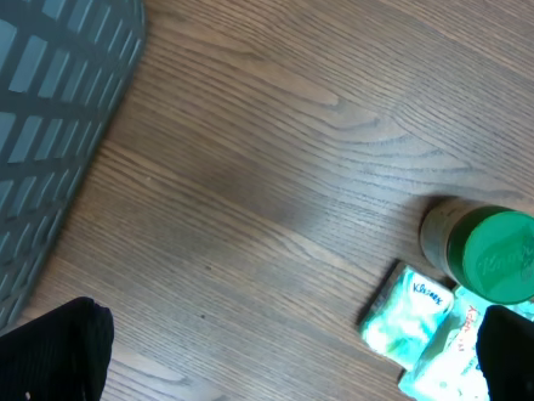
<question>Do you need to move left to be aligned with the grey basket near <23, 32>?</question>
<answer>Yes.</answer>
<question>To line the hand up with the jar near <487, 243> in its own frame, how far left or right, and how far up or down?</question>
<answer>It's 13.4 cm right and 8.1 cm down.</answer>
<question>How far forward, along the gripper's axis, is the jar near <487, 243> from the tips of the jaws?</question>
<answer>Still 15.0 cm.</answer>
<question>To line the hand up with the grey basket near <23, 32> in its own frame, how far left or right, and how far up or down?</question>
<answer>Shift 11.0 cm left and 5.7 cm up.</answer>
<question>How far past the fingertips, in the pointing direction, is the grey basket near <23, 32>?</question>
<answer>The grey basket near <23, 32>: 10.2 cm.</answer>
